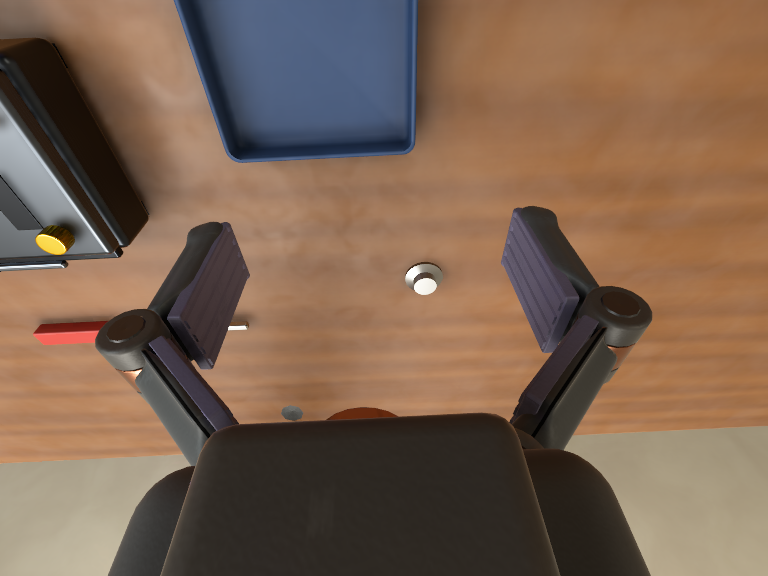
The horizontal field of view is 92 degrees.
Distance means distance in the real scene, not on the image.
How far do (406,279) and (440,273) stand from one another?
31mm

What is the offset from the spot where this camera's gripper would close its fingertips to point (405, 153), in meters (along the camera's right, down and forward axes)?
(0.018, -0.069, 0.103)

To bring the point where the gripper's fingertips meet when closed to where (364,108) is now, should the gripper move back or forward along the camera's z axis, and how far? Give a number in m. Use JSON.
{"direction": "forward", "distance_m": 0.099}

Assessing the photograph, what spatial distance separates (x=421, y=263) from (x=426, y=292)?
2.7 centimetres

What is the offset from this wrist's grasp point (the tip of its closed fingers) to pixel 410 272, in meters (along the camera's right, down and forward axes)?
(0.027, 0.003, 0.195)

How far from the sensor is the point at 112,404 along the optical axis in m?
0.474

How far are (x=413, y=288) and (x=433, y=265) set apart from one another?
3.1 centimetres

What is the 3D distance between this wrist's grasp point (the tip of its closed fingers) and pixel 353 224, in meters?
0.167

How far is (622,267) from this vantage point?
0.339 m

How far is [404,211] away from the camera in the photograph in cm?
29.1

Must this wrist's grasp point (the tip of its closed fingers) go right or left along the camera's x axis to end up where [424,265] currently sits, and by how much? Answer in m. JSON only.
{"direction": "right", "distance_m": 0.039}

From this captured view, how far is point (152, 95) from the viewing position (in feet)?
0.747

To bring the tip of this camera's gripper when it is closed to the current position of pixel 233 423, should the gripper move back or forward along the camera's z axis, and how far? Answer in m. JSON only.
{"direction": "back", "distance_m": 0.054}

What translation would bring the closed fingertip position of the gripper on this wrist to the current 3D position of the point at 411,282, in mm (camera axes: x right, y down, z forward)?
(29, 12, 201)

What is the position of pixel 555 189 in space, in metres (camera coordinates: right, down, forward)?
(0.130, -0.075, 0.282)

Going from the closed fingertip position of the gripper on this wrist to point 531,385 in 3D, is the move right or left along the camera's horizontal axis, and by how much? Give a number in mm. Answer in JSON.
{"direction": "right", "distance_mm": 35}

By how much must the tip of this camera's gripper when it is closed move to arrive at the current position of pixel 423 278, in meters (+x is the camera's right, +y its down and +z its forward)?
(0.038, 0.009, 0.187)

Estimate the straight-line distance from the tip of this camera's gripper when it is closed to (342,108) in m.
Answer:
0.139

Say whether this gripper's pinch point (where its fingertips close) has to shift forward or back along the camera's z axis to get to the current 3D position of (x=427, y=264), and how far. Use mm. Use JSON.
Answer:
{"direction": "forward", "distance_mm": 190}

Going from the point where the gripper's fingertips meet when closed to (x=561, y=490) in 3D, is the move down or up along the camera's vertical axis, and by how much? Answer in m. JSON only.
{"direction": "down", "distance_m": 0.044}
